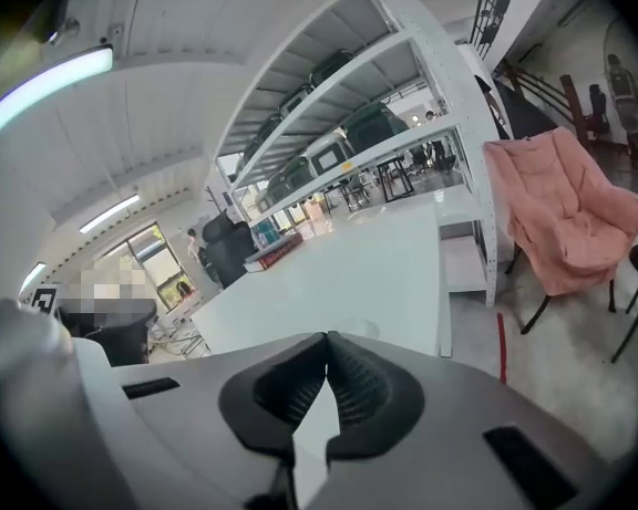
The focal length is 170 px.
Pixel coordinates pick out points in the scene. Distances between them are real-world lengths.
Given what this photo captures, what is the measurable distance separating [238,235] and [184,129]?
2.529 meters

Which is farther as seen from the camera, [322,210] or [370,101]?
[322,210]

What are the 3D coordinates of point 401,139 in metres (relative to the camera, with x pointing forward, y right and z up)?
(0.626, 0.377, 0.528)

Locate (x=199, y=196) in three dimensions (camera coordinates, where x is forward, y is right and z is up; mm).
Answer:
(3976, -3329, 1611)

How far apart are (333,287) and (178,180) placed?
4.802 meters

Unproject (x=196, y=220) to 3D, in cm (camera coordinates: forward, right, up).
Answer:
(390.3, -329.5, 90.0)

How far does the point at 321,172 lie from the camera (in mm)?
1097

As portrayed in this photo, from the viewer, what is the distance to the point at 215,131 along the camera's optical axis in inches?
87.21

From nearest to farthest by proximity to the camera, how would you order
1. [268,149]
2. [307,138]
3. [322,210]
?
[268,149] < [307,138] < [322,210]

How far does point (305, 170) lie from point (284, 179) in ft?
0.930

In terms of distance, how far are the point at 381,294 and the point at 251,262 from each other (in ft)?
2.005

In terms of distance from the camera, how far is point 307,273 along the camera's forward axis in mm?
458

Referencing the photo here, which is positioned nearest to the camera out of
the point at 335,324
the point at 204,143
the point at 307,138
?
the point at 335,324

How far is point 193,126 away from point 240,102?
1945 mm

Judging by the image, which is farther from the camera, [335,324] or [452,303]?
[452,303]

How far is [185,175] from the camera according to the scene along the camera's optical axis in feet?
10.280

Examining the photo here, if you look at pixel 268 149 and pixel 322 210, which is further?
pixel 322 210

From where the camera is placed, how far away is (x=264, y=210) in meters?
1.844

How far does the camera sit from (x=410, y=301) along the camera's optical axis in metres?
0.198

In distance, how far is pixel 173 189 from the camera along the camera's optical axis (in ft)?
10.945

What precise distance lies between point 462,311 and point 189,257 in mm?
5118

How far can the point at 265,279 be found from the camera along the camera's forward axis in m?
0.595

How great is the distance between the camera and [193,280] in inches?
147.19
